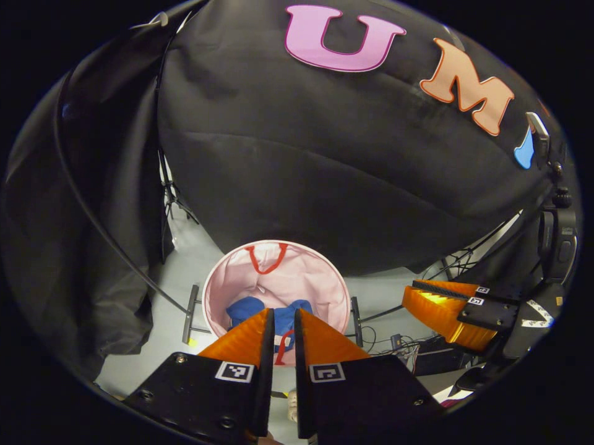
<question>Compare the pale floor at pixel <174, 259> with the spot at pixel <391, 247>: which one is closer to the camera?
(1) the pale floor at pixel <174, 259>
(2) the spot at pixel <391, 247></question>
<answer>2</answer>
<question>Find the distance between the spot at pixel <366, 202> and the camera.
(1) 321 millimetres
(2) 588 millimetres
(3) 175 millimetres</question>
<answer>2</answer>
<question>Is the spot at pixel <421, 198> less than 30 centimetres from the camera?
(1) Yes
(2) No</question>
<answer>2</answer>
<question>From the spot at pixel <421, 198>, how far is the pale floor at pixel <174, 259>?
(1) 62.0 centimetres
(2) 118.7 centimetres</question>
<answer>2</answer>
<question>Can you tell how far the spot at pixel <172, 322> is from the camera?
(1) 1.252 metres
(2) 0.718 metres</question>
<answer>2</answer>
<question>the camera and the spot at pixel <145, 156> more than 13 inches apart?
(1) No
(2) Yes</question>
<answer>2</answer>
